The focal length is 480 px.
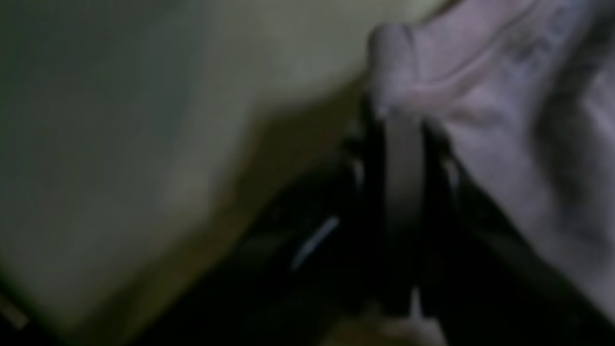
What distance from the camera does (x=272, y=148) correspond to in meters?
0.152

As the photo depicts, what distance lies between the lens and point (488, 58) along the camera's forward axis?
157 mm

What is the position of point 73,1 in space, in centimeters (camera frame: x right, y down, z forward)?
(-6.8, -5.1, 15.4)

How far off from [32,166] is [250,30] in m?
0.074

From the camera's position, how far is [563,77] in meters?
0.158

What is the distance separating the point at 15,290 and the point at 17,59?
6.5 centimetres

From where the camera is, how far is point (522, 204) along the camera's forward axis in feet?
0.483

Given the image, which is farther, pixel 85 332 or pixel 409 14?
pixel 409 14

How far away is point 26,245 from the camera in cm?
14.1

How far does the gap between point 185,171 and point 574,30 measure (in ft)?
0.476

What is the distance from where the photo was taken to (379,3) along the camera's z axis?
0.542 feet

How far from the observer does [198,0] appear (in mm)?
158

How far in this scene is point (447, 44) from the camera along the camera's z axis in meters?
0.156

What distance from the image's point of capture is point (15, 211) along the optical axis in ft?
0.467

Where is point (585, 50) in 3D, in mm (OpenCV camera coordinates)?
(102, -45, 160)

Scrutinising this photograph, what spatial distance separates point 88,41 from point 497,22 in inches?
5.18

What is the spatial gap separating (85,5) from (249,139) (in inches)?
2.44

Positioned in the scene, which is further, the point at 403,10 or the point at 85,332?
the point at 403,10

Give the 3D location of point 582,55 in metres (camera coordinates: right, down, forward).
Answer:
(0.100, -0.043, 0.159)

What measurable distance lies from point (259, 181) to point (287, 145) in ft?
0.048
